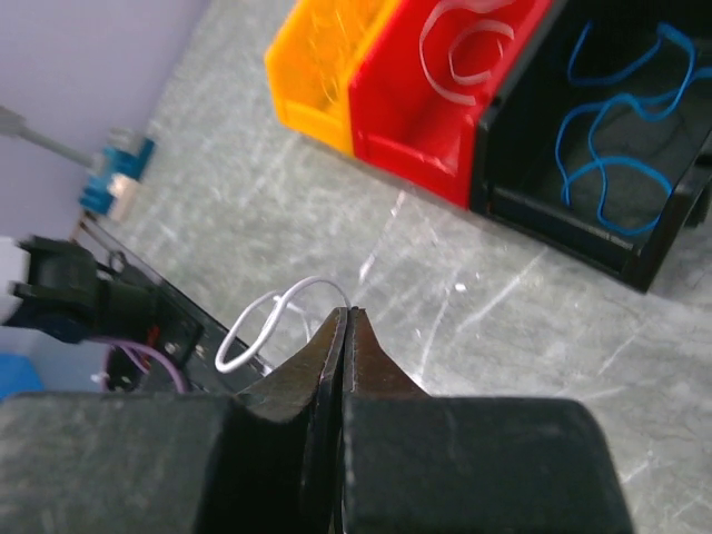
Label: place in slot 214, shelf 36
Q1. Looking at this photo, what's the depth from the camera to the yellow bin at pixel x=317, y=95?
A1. The camera is 438 mm from the yellow bin at pixel x=317, y=95.

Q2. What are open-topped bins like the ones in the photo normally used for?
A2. Storing and sorting small items

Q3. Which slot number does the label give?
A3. The label gives slot 214.

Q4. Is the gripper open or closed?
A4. The gripper is closed.

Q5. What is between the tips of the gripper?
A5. A thin white loop

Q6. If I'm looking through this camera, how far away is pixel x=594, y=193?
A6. 288 mm, roughly.

